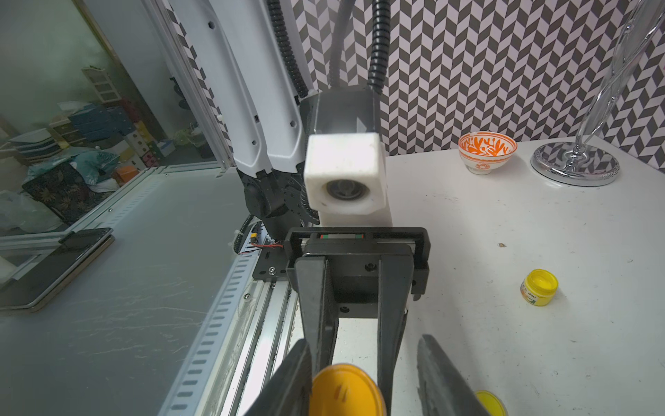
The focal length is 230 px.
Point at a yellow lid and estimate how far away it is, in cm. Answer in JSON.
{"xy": [345, 392], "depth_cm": 8.9}
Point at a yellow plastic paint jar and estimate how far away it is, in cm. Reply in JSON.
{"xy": [539, 286], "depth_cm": 28.9}
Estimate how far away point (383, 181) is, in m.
0.099
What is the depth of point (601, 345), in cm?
26.6
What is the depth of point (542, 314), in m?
0.297
